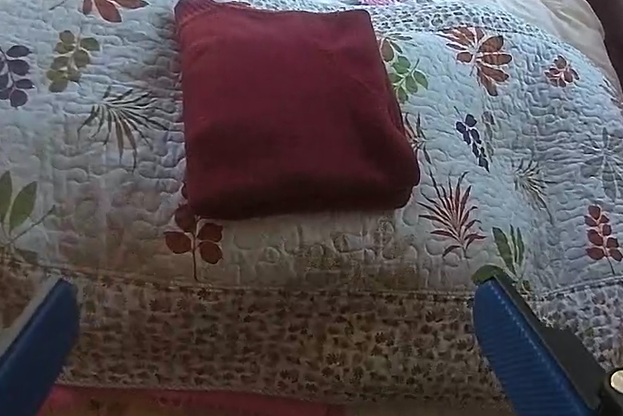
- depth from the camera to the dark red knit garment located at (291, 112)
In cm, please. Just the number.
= 50.2
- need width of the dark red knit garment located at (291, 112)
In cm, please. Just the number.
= 22.8
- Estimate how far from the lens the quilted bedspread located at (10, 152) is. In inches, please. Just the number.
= 18.7
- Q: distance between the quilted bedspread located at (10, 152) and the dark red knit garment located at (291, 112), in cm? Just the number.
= 30.4
